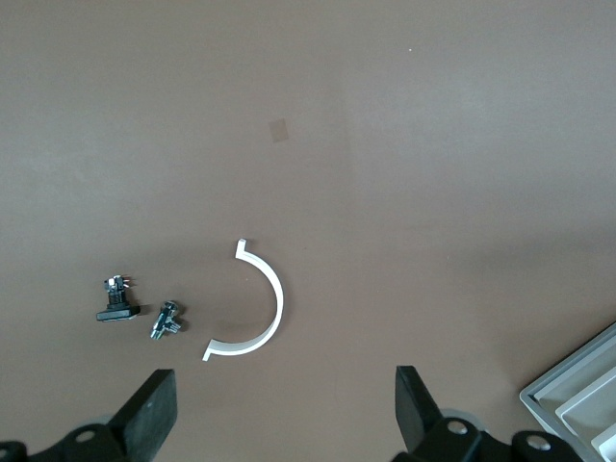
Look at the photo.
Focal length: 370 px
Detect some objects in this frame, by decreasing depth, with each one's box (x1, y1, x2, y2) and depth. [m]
white curved plastic part: [202, 239, 284, 361]; 0.565 m
small metal connector: [150, 300, 181, 340]; 0.554 m
small metal connector: [96, 275, 141, 321]; 0.541 m
gray plastic tray: [520, 323, 616, 462]; 0.505 m

